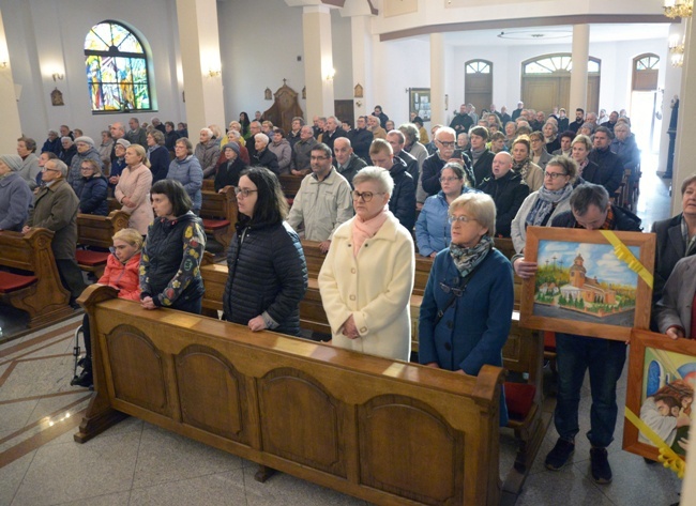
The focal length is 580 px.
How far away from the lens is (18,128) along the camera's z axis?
8.69m

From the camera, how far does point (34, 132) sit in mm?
13844

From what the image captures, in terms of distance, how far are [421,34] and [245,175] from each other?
13481mm

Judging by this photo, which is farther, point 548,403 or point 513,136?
point 513,136

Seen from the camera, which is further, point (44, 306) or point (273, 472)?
point (44, 306)

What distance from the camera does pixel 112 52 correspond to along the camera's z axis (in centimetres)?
1600

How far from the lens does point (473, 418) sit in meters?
2.39

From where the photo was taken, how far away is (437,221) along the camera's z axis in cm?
416

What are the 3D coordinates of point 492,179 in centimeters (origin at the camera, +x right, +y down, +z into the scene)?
(127, -65, 511)

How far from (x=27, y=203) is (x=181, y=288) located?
3635mm

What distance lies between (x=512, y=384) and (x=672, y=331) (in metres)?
1.01

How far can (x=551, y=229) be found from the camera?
273cm

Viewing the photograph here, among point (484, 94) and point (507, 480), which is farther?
point (484, 94)

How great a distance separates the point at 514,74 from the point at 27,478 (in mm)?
22065

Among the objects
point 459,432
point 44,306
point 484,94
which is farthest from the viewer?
point 484,94

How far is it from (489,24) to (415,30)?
6.64 feet

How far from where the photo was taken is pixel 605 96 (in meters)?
21.6

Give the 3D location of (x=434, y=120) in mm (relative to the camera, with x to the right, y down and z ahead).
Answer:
(2374, -3657, 16000)

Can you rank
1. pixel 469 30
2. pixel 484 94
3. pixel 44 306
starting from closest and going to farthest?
pixel 44 306 → pixel 469 30 → pixel 484 94

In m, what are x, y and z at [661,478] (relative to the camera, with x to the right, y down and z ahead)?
(1.63, 1.18, 3.03)

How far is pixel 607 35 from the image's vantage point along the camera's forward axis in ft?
60.5

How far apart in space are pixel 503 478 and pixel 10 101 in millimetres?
8698

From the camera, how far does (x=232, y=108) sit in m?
19.9
